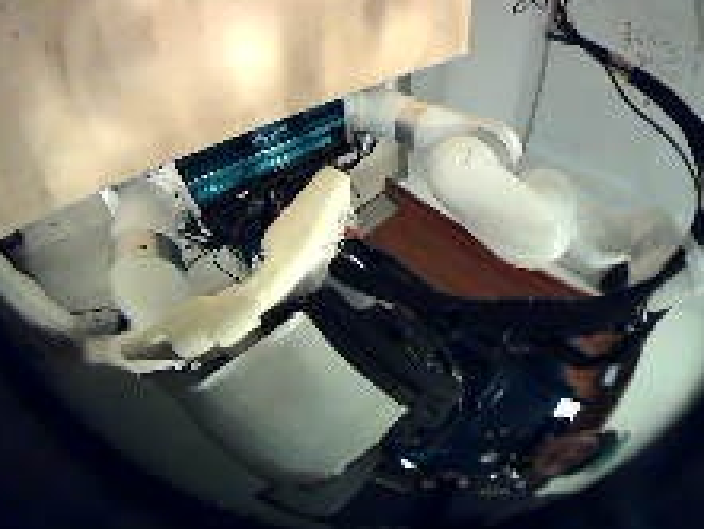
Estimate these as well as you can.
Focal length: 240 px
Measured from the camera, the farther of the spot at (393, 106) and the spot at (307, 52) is the spot at (393, 106).
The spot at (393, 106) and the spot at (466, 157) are 18cm apart.
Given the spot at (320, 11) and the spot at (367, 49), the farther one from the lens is the spot at (367, 49).
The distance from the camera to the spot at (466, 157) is 27cm.
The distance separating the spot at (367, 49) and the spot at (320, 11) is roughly 12cm.
